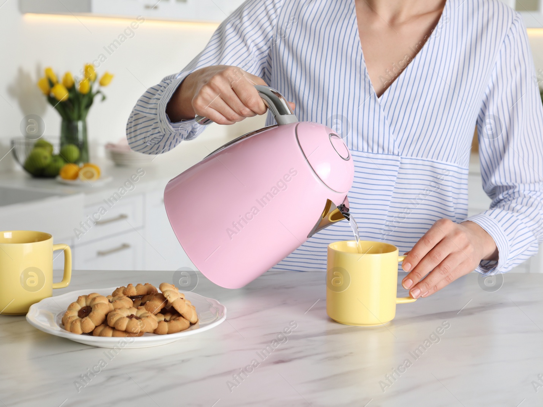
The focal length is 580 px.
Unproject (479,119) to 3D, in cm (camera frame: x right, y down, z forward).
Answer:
(39, -16, 109)

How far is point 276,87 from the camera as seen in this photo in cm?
111

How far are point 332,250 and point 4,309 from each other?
1.36 ft

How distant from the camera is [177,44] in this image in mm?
2955

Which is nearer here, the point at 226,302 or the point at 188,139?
the point at 226,302

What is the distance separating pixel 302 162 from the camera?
2.03 ft

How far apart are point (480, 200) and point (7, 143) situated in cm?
193

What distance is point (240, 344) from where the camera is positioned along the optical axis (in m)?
0.65

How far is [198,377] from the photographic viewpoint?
0.57 m

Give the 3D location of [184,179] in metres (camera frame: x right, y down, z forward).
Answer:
(-0.10, -0.03, 0.66)

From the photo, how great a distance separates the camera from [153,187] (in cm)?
217

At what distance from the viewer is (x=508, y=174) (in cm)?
102

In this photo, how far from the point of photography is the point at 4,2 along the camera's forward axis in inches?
82.3

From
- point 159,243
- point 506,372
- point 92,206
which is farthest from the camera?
point 159,243

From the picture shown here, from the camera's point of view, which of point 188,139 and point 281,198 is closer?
point 281,198

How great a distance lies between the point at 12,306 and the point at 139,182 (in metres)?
1.43

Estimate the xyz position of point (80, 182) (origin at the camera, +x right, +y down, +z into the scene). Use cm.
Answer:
(-65, -7, 196)

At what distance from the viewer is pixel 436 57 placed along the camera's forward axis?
101 cm

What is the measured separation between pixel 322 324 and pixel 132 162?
177 centimetres

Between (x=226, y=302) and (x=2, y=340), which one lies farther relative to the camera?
(x=226, y=302)

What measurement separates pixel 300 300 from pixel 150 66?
7.34ft

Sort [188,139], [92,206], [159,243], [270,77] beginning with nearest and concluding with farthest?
[188,139]
[270,77]
[92,206]
[159,243]

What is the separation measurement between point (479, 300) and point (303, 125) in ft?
1.31
